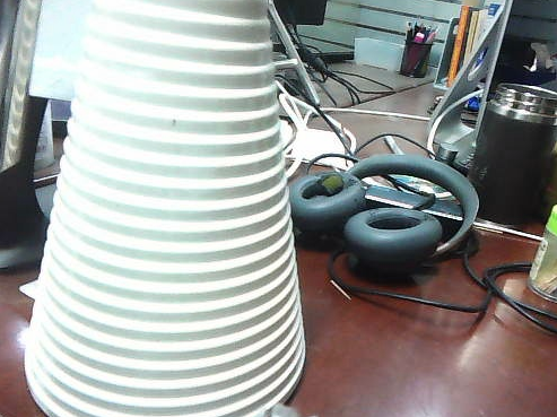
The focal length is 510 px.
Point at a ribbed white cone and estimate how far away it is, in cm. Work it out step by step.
Pixel: (170, 222)
Endpoints: (57, 187), (290, 229)
Size in the image = sqrt((290 - 57)**2 + (229 - 187)**2) = 237 px
True size ~ 12.1 cm
Distance from the camera = focal length * true size / size in the image = 510 * 12.1 / 237 = 26.0 cm
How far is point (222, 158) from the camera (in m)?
0.240
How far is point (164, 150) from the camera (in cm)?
22.9
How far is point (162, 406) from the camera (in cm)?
25.9
